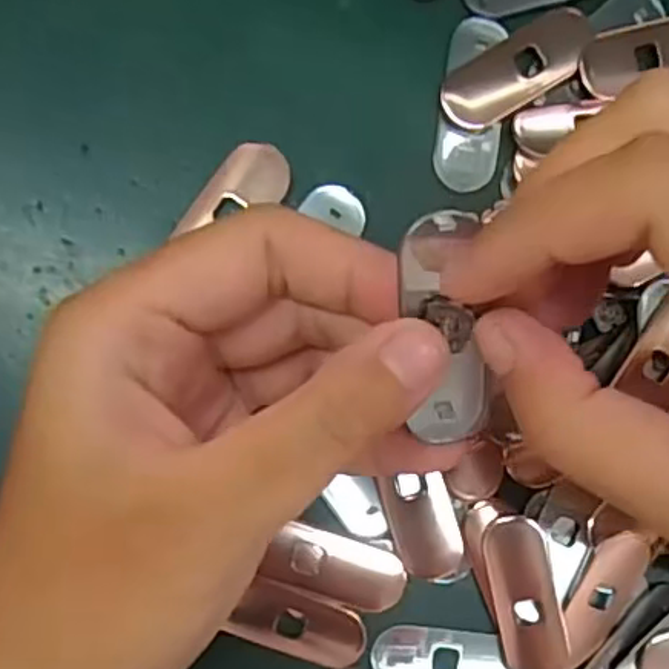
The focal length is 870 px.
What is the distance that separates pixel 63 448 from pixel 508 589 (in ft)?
0.461

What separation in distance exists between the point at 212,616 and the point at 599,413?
3.23 inches

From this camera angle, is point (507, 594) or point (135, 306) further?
point (507, 594)

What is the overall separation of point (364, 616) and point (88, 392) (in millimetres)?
121

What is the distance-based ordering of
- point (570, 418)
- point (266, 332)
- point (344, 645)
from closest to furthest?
1. point (570, 418)
2. point (266, 332)
3. point (344, 645)

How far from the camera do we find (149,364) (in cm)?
17.0

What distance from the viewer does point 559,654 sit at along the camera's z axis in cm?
24.2

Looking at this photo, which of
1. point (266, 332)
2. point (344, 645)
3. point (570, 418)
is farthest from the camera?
point (344, 645)

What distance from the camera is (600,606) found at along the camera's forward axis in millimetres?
244

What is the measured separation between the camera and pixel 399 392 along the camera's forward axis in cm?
16.7

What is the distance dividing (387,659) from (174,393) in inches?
4.62

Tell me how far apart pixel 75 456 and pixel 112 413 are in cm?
1.1

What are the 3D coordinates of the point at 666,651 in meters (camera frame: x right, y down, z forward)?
(0.100, 0.096, 0.246)

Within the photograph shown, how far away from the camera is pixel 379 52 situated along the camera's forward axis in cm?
26.4

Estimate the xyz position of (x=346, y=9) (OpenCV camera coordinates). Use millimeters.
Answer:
(4, -94, 266)

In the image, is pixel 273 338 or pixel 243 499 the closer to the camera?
pixel 243 499

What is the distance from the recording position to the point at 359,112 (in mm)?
261

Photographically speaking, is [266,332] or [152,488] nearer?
[152,488]

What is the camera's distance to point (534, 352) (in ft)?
0.530

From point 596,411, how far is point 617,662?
130mm

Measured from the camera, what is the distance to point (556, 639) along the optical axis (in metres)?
0.241

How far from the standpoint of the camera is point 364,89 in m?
0.263

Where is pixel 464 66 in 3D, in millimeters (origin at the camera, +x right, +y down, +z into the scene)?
(39, -78, 262)
